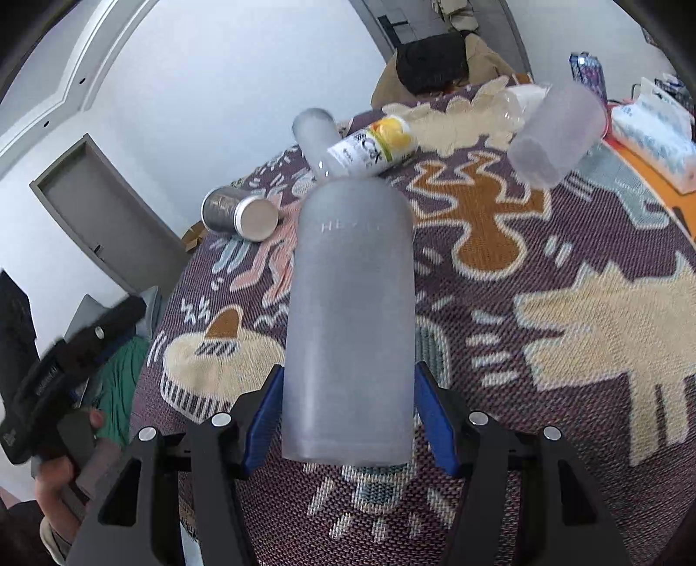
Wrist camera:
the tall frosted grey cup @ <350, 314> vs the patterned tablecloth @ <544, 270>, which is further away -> the patterned tablecloth
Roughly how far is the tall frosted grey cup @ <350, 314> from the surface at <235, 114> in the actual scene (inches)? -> 80.6 inches
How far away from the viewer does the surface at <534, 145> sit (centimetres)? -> 15.2 centimetres
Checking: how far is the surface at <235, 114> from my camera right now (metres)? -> 1.452 metres
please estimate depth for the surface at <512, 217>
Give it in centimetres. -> 18.3 centimetres
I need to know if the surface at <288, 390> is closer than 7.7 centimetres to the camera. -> no
